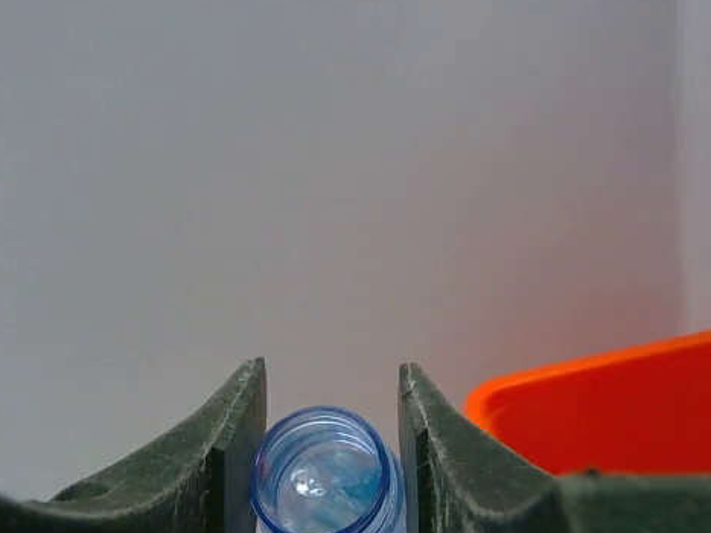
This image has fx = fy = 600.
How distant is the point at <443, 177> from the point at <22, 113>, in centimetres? 40.1 centimetres
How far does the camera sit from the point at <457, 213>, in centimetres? 63.3 centimetres
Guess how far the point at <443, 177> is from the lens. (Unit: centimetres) 61.8 centimetres
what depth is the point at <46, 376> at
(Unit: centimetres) 62.9 centimetres
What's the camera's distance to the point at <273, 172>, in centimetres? 59.1 centimetres
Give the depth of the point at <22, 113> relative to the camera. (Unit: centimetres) 54.6 centimetres
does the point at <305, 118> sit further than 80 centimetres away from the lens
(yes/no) No
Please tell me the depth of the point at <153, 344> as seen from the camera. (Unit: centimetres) 63.3 centimetres
